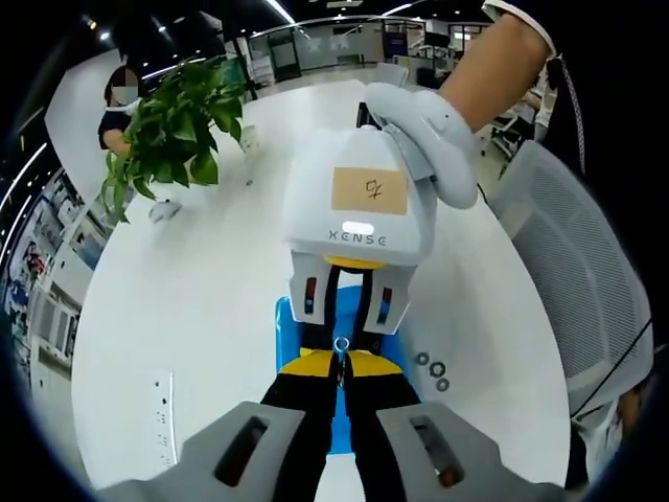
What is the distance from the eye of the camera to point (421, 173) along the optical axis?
0.251 feet

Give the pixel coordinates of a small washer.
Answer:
(342, 343)

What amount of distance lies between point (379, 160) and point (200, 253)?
1.349 ft

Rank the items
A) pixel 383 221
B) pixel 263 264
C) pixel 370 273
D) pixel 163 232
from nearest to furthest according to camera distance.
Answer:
pixel 383 221 → pixel 370 273 → pixel 263 264 → pixel 163 232

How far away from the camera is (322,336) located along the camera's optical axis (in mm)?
154

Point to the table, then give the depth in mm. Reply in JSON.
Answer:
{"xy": [179, 303], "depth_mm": 305}

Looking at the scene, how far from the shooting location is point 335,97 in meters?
0.89

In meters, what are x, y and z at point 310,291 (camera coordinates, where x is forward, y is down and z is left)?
(0.151, 0.027, 0.019)

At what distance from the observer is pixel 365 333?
0.15 metres

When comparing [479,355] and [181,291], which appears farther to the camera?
[181,291]

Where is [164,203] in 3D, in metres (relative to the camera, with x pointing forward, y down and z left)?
(0.447, -0.130, 0.466)

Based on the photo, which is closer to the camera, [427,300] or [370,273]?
[370,273]

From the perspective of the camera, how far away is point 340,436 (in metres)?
0.17

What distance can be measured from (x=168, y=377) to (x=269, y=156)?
57.3 centimetres

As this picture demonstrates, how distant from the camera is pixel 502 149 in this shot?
1643mm

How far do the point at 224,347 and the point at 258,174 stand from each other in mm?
414

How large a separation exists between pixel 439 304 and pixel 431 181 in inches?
8.50

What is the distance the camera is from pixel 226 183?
50.8 cm

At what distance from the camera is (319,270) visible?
0.15m
